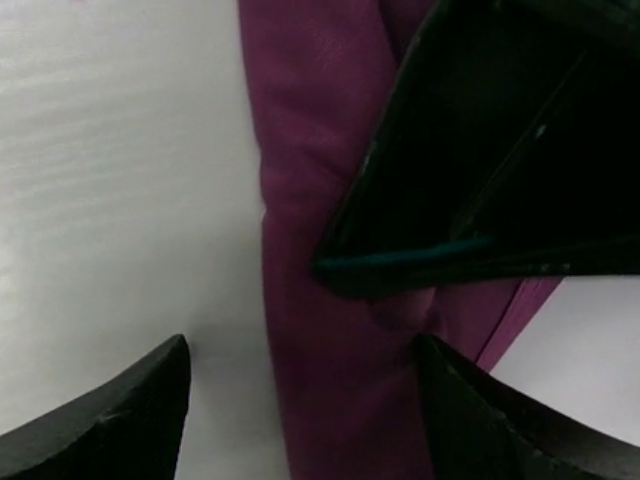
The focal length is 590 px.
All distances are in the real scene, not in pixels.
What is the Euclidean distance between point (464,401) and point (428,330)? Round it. 2 inches
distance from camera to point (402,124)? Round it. 4 inches
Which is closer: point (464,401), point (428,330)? point (464,401)
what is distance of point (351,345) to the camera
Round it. 6 inches
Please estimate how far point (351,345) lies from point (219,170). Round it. 2 inches
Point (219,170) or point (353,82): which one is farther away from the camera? point (219,170)
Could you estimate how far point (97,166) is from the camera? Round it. 5 inches
